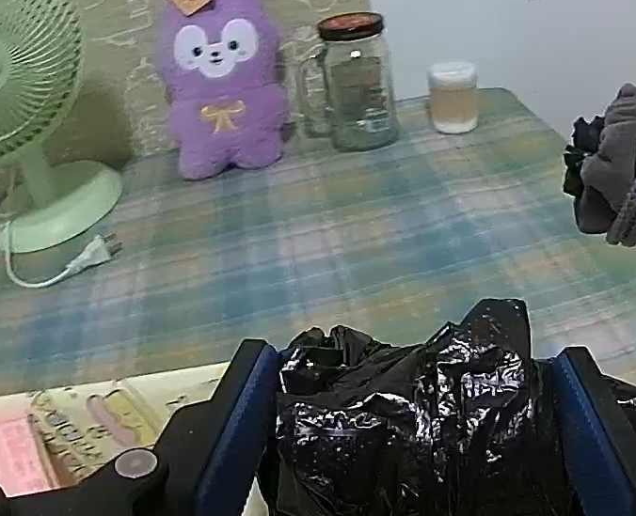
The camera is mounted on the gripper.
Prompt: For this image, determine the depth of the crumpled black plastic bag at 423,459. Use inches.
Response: I'd estimate 4.0 inches.

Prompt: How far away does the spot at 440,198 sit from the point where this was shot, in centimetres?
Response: It's roughly 52.7 centimetres from the lens.

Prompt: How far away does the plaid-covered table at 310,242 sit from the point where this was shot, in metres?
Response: Depth: 0.505 metres.

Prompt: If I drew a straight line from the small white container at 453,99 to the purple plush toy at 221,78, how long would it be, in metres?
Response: ~0.254 metres

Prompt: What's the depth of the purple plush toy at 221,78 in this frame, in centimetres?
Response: The depth is 58.6 centimetres.

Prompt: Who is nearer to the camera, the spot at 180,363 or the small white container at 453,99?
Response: The spot at 180,363, it seems.

